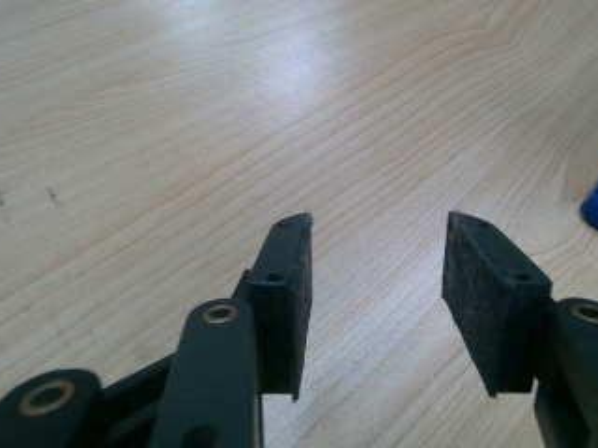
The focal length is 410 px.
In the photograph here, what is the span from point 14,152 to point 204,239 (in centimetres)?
12.5

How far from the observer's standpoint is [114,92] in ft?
0.838

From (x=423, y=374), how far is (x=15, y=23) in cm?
35.7

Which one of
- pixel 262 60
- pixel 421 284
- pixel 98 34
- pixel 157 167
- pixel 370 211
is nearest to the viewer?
pixel 421 284

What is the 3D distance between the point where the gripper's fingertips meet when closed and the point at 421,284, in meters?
0.065

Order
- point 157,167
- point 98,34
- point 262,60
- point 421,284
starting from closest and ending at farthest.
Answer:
point 421,284 → point 157,167 → point 262,60 → point 98,34

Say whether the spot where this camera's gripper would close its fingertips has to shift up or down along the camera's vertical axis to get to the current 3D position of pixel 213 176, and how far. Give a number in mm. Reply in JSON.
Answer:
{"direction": "up", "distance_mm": 32}

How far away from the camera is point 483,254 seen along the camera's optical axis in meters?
0.070

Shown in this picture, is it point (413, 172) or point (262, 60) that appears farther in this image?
point (262, 60)

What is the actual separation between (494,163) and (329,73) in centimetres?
11.6

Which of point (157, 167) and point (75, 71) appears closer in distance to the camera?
point (157, 167)

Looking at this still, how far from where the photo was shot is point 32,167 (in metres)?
0.222

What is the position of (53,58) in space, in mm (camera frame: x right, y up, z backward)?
(-160, 108, -280)

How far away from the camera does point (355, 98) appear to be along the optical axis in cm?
23.9

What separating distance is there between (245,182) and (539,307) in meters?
0.162

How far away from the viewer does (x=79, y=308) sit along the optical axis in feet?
0.565

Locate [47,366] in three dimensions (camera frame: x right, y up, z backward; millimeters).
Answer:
(-93, -53, -159)

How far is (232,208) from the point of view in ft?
0.648

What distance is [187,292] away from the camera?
17.3 cm

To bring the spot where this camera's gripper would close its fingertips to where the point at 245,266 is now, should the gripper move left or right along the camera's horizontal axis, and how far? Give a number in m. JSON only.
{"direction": "left", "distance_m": 0.043}

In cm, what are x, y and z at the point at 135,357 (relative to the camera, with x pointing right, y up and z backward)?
(-6.1, -5.0, -15.9)

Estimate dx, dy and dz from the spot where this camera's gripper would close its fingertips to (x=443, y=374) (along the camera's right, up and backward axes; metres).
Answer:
(0.033, -0.048, -0.033)

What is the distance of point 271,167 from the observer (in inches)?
8.33

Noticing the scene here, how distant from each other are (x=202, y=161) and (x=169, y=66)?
0.092 metres

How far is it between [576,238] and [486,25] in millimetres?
184

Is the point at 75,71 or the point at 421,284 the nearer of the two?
the point at 421,284

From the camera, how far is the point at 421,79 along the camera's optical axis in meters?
0.247
